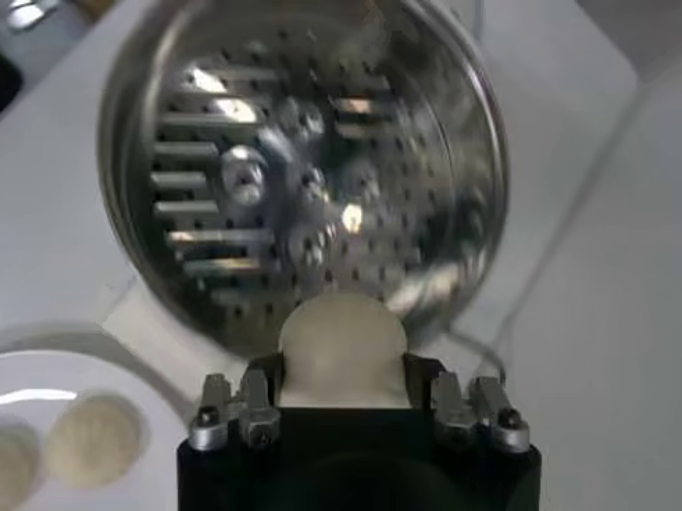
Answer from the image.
The image puts point column 50, row 200 at a depth of 45 cm.
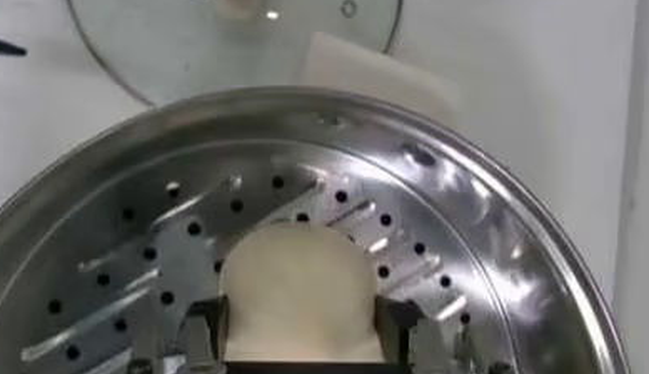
The image puts the pale dome at column 301, row 293 at a depth of 23 cm.
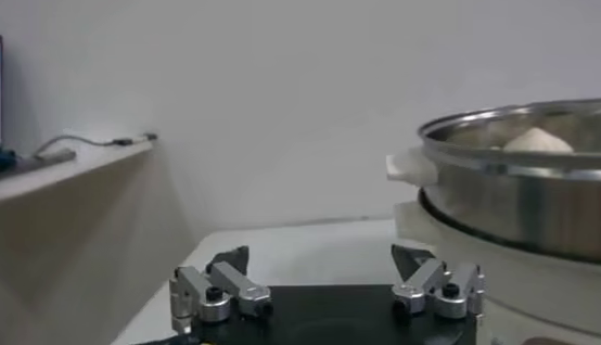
The image puts the steamer at column 538, row 197 at a depth of 24 cm.
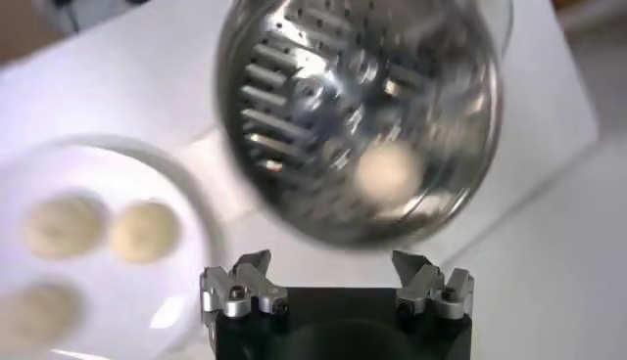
The image puts point column 36, row 180 at a depth of 41 cm.
